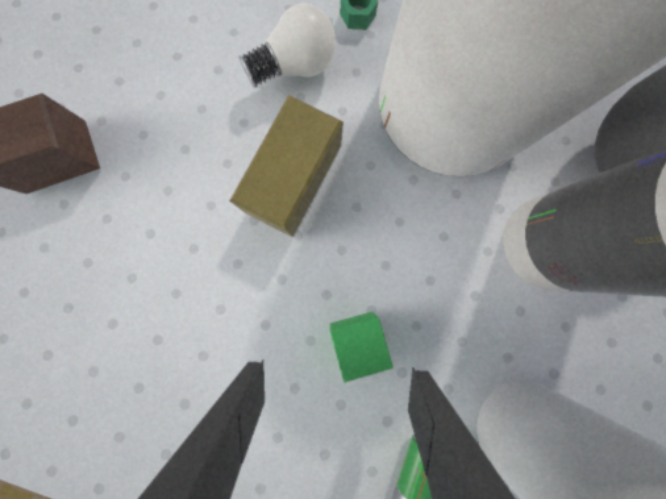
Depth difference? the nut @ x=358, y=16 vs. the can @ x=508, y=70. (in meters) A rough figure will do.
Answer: 0.07
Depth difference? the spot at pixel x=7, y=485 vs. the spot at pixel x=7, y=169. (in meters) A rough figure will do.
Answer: 0.71
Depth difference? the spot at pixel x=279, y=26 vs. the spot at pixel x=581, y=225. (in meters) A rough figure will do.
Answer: 0.03
